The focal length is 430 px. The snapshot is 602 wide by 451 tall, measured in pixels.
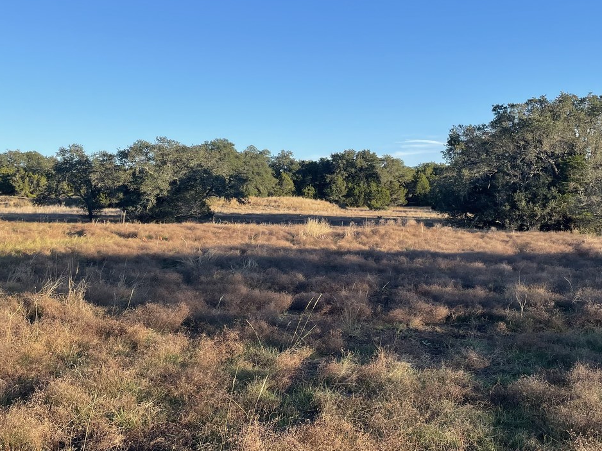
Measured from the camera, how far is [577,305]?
26.6ft

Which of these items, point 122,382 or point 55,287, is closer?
point 122,382

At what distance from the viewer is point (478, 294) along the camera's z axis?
29.1 ft

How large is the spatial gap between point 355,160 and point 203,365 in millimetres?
61518

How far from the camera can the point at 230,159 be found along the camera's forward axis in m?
49.6

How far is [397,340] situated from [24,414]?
4.74 m

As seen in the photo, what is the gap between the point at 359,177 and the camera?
209ft

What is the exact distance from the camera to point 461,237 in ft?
59.6

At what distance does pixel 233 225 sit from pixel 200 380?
17.7 meters

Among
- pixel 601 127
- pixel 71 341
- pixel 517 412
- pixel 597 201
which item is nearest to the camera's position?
pixel 517 412

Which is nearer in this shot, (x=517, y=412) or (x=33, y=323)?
(x=517, y=412)

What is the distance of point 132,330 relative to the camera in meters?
6.05

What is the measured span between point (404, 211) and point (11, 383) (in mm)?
51416

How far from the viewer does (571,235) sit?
20.9 m

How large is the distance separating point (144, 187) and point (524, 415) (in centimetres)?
2539

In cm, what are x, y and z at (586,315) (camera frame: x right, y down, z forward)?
(469, 146, 742)

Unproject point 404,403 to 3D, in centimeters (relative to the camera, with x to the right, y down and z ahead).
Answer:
(96, 166, 420)

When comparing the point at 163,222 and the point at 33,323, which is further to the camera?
the point at 163,222

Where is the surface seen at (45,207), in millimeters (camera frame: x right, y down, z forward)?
(-26557, -1926, 43087)

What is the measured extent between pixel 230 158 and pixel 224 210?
709 centimetres

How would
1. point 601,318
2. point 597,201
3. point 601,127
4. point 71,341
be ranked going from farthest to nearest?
1. point 601,127
2. point 597,201
3. point 601,318
4. point 71,341

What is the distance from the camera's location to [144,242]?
1561 centimetres

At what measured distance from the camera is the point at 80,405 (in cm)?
400
